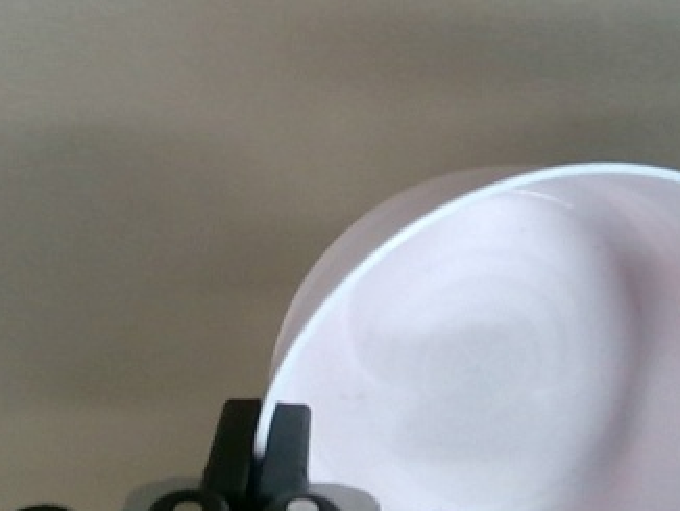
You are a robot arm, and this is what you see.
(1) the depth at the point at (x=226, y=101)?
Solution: about 32.4cm
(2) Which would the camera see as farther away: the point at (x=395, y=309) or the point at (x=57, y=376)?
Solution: the point at (x=57, y=376)
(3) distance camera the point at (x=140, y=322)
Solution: about 34.7cm
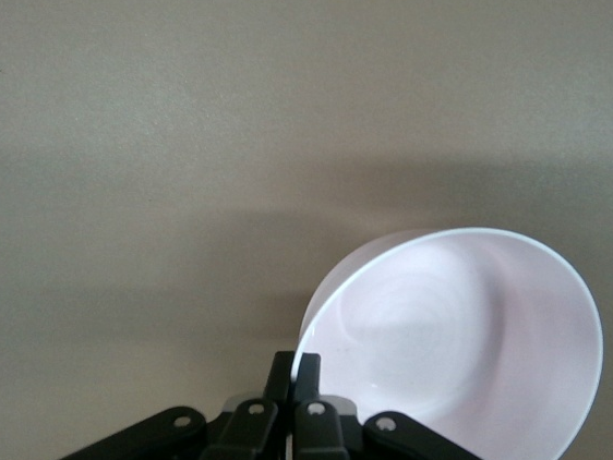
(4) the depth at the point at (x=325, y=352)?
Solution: about 18.7cm
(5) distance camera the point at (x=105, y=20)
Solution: about 23.2cm
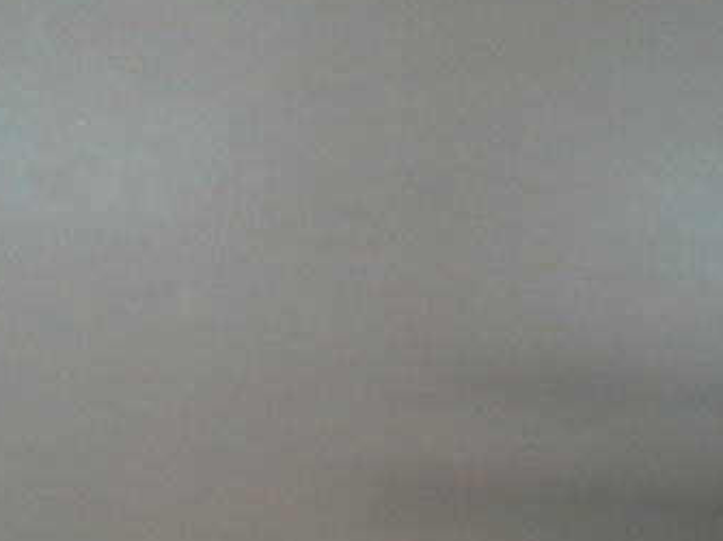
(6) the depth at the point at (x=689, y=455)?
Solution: about 60.4cm
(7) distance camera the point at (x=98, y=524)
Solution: about 58.1cm
